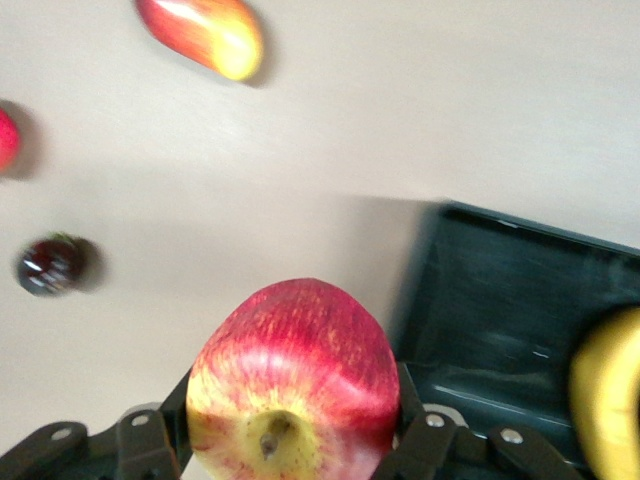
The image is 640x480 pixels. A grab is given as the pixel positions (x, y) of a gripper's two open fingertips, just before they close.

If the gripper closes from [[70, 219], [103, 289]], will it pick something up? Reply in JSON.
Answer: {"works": false, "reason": "slips"}

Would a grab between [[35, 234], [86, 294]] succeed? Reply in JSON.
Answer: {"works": true}

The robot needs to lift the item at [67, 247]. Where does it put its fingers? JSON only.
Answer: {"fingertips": [[44, 227], [75, 298]]}

